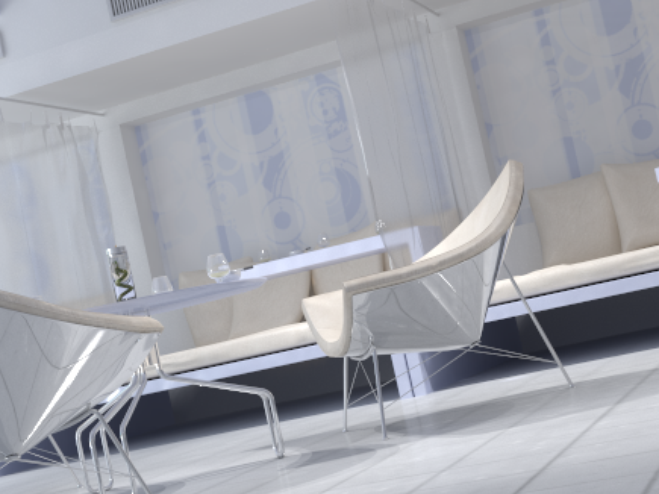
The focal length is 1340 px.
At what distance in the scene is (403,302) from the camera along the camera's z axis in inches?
152

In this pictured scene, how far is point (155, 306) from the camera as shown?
387cm

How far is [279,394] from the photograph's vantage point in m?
8.00

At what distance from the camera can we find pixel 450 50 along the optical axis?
25.0ft

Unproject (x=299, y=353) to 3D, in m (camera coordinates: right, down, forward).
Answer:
(-0.13, 0.46, 5.79)

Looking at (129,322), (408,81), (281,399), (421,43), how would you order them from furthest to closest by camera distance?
1. (281,399)
2. (421,43)
3. (408,81)
4. (129,322)

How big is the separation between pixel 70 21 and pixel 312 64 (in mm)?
1448

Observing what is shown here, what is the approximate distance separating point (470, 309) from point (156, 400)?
4382mm

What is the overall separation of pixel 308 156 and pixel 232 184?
52 centimetres

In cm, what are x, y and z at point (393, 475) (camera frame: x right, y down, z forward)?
(14, 50, 294)

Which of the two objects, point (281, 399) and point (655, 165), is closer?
point (655, 165)

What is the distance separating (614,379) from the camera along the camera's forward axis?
4.26 m

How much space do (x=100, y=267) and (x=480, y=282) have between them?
4.28 m

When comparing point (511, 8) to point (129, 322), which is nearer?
point (129, 322)

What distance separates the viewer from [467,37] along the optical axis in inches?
307

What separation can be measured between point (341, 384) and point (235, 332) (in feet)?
2.28

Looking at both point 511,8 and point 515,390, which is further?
point 511,8

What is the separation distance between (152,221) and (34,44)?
1.52 m

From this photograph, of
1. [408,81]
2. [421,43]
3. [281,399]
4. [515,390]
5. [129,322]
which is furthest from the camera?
[281,399]

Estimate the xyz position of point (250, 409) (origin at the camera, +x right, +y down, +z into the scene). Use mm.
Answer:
(-461, 953, 7839)

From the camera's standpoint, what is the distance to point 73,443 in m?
7.09

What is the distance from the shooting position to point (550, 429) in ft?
10.4

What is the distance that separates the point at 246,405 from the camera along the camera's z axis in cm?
808
